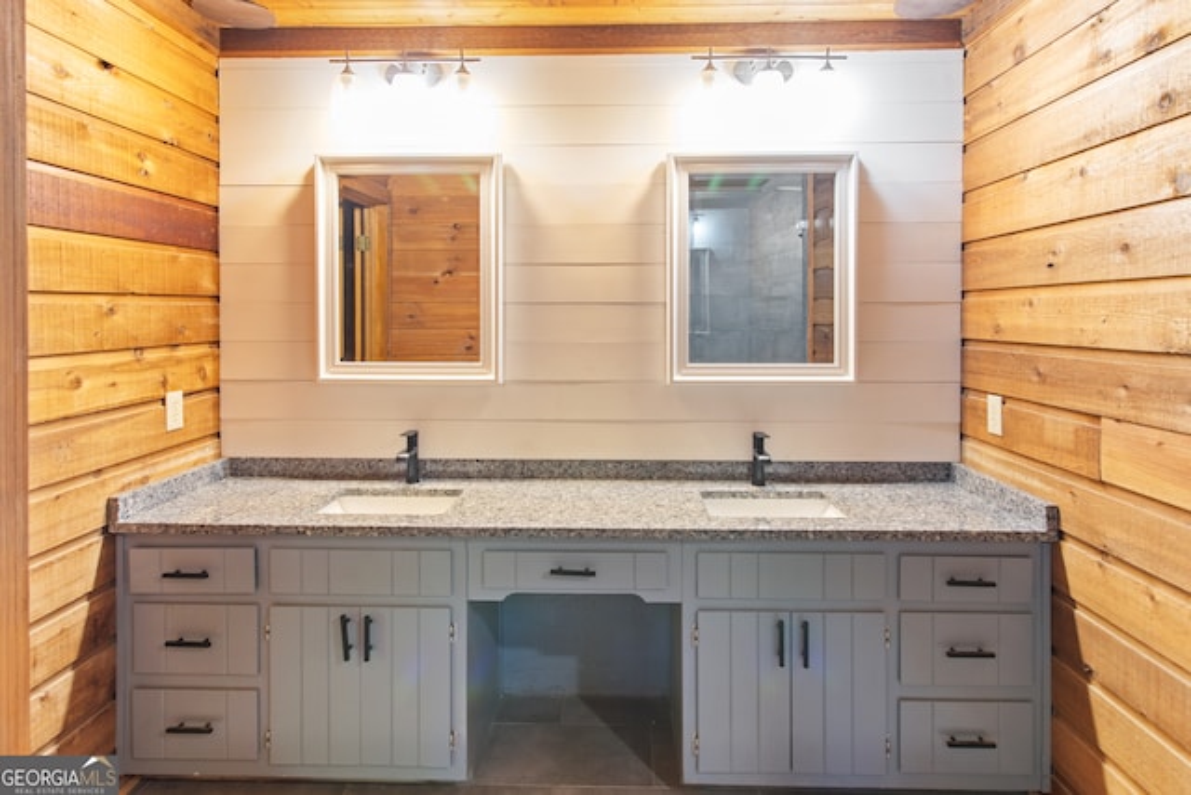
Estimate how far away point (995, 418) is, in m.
2.324
